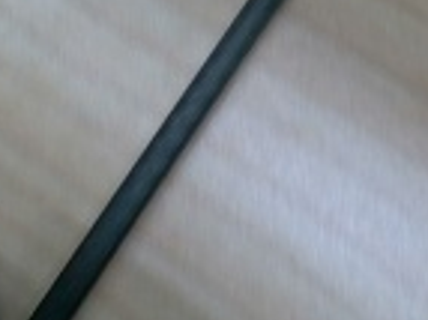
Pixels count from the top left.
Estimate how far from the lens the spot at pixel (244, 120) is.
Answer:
Around 0.106 m.
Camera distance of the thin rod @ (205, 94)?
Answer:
Around 0.107 m.
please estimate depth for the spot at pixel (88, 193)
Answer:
Around 0.103 m.
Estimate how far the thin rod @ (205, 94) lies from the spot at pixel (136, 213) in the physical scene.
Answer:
Around 0.022 m.
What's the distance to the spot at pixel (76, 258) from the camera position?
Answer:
Around 0.099 m.
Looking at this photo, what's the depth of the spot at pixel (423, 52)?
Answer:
Around 0.109 m.
